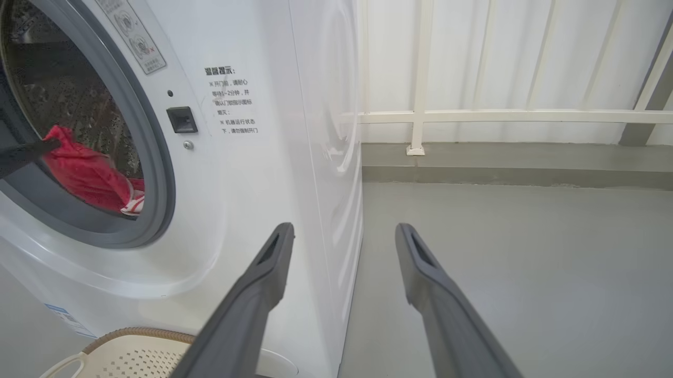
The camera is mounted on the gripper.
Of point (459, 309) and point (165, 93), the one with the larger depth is point (165, 93).
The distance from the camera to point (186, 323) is 15.5 inches.
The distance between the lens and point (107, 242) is 13.9 inches.
